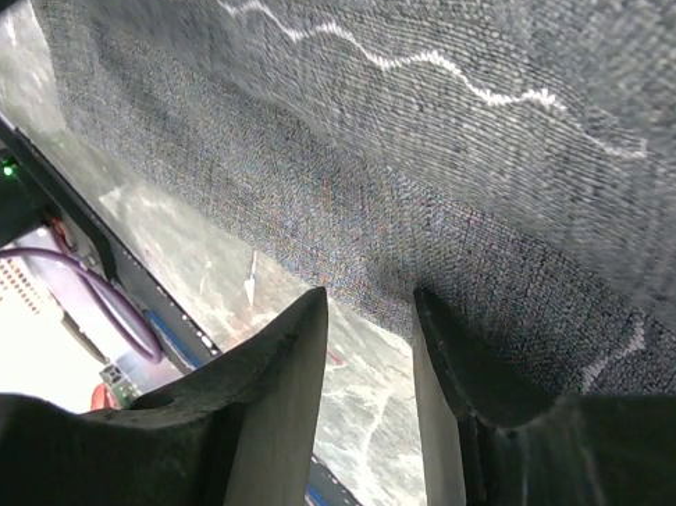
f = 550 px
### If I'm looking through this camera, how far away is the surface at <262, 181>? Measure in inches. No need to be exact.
7 inches

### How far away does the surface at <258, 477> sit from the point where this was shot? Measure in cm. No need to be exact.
8 centimetres

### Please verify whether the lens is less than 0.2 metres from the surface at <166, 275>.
nope

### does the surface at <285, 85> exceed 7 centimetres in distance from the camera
yep

